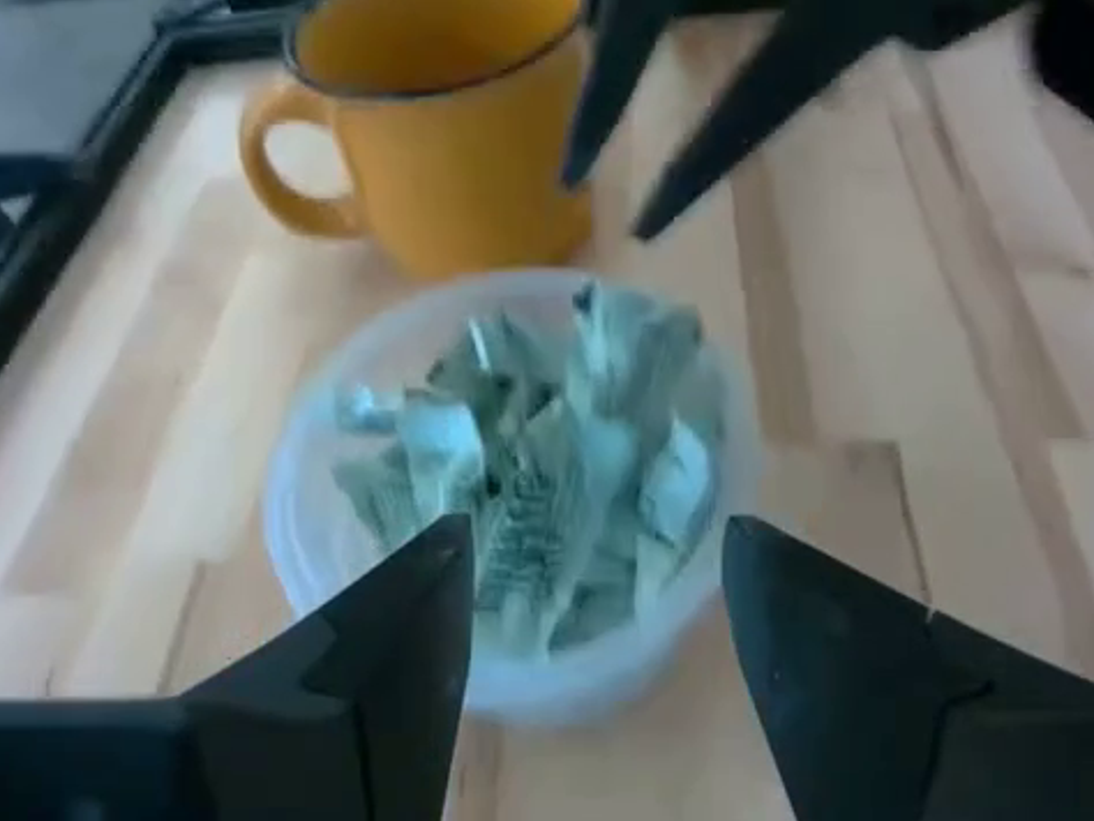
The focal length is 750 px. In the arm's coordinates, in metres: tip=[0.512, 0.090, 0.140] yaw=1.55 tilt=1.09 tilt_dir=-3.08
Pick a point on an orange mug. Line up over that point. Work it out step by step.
Orange mug: pixel (497, 217)
Where the gripper would land: (618, 649)
Offset right in the image: about -0.033 m
Offset up in the image: about 0.182 m
Image right, in the arm's axes = (cos(yaw), sin(yaw)) = (cos(1.55), sin(1.55)) = (0.021, 1.000)
Image up, in the arm's axes = (-sin(yaw), cos(yaw)) = (-1.000, 0.021)
Move = offset right * image right + offset up * image up = -0.033 * (0.021, 1.000) + 0.182 * (-1.000, 0.021) = (-0.183, -0.029) m
Goal = tip + move = (0.512, 0.090) + (-0.183, -0.029) = (0.329, 0.061) m
Distance to move = sqrt((-0.183)^2 + (-0.029)^2) = 0.185 m
Lined up before moving (within 0.02 m)? 0.185 >= 0.02, so no
